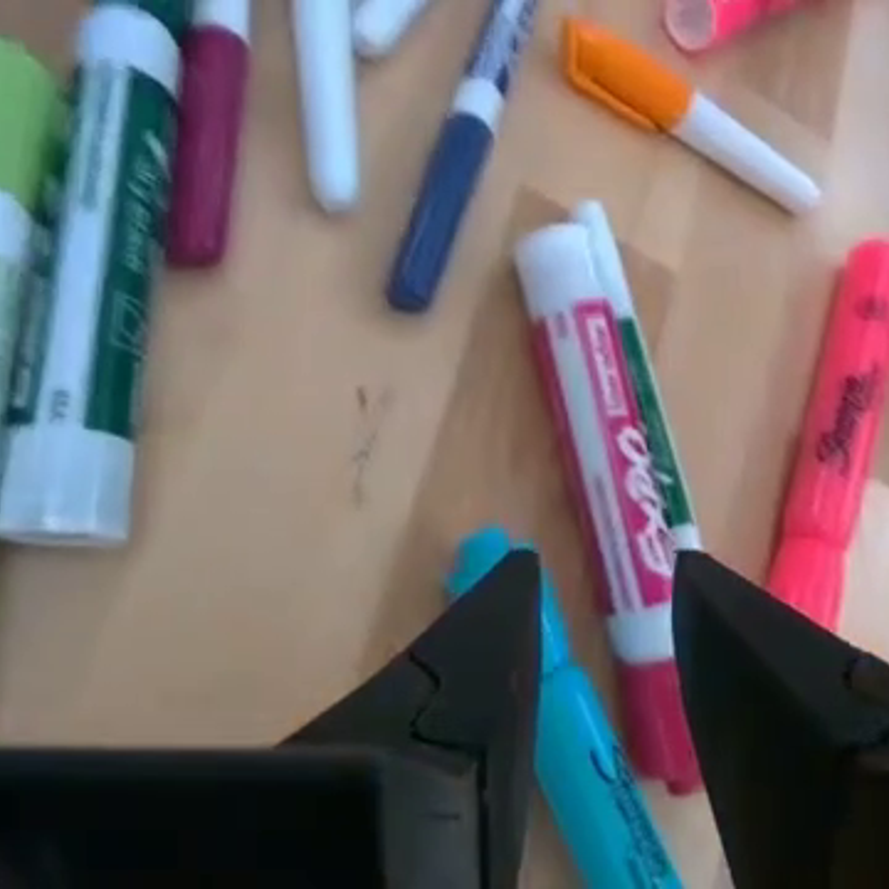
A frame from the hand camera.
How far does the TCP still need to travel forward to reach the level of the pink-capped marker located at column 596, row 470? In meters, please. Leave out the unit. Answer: 0.059
